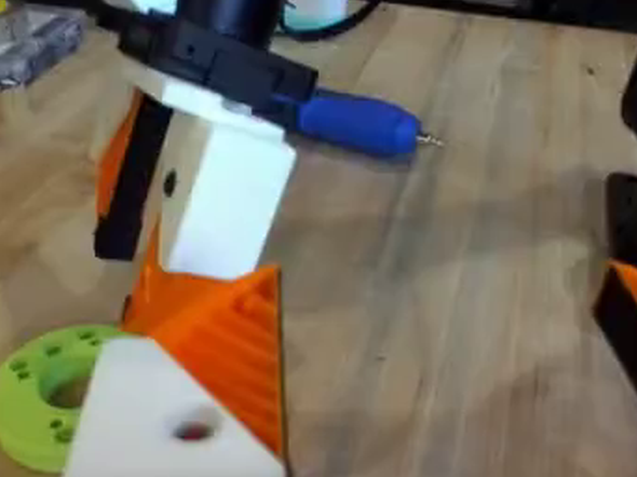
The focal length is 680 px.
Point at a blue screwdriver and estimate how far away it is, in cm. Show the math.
Pixel: (365, 125)
Edge pixels: (363, 152), (376, 99)
Size in pixels = √((376 − 363)² + (152 − 99)²) = 55 px
Actual size ≈ 4.4 cm
Depth = focal length × actual size / size in pixels = 680 × 4.4 / 55 = 54.4 cm
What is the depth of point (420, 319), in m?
0.423
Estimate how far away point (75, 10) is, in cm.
76.8
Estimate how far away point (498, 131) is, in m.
0.631
